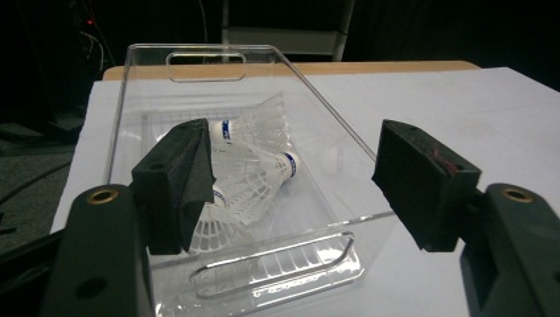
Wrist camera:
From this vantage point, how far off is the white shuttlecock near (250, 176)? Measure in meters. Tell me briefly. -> 0.230 m, roughly.
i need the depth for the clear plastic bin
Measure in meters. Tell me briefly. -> 0.143 m.
